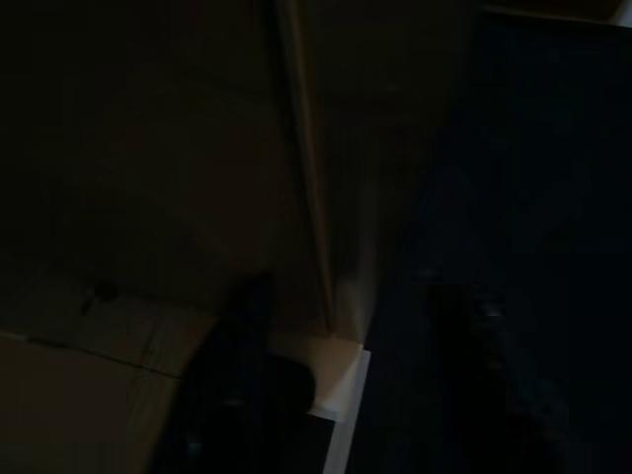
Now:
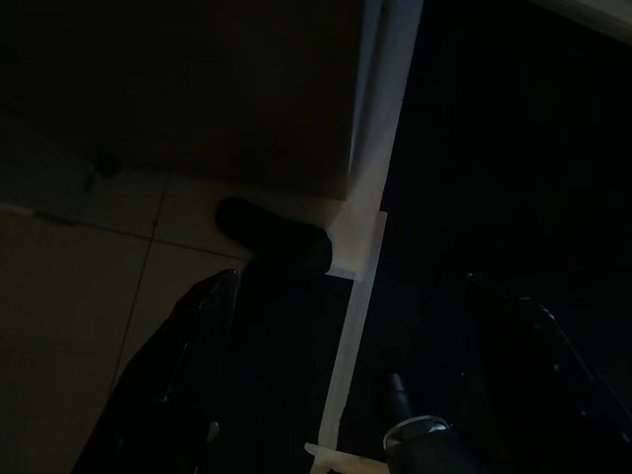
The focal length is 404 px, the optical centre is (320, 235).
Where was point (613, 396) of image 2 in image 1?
on the gripper
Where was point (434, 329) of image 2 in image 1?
out of view
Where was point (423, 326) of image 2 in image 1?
out of view
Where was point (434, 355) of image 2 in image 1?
out of view
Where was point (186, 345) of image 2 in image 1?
on the gripper
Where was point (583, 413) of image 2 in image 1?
on the gripper
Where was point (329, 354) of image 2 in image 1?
out of view
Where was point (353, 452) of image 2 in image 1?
out of view
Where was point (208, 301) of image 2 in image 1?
on the gripper
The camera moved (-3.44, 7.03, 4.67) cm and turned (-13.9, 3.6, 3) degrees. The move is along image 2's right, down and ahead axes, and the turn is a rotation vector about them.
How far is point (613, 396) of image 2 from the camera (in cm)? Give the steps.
In image 1: it moves with the camera, so can't triangulate
Estimated depth ≈ 6.5 cm
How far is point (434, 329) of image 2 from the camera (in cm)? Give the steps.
In image 1: out of view, so can't triangulate
Estimated depth ≈ 59.8 cm
